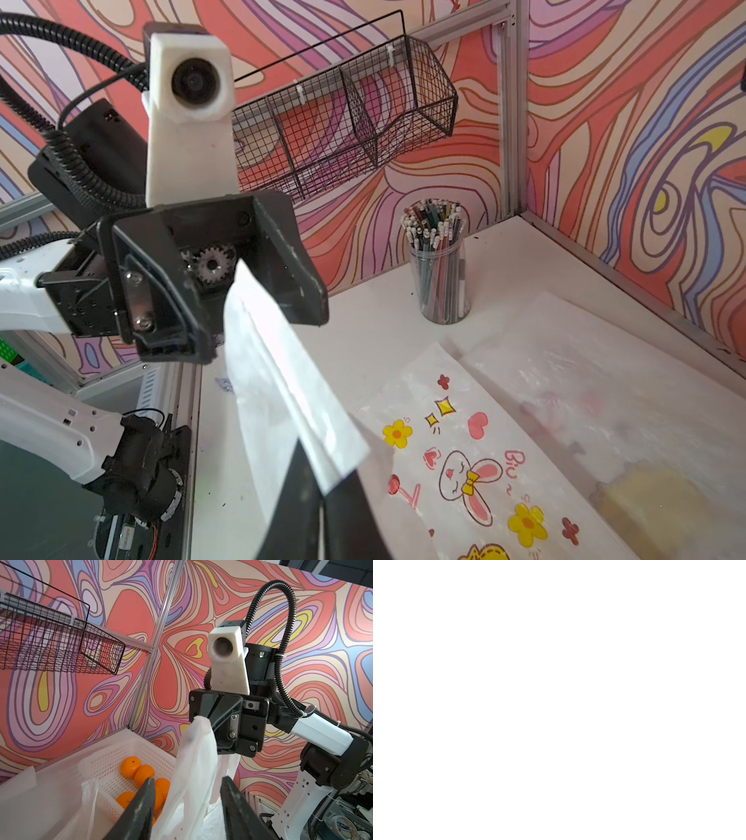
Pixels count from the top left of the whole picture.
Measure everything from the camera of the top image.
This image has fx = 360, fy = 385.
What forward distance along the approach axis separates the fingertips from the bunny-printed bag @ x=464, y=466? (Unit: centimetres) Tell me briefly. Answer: Estimated 21.6 centimetres.
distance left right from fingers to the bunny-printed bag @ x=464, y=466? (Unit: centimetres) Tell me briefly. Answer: Just about 17.5 centimetres right.
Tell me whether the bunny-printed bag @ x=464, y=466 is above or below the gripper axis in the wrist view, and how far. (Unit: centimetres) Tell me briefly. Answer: Go 34.3 centimetres down.
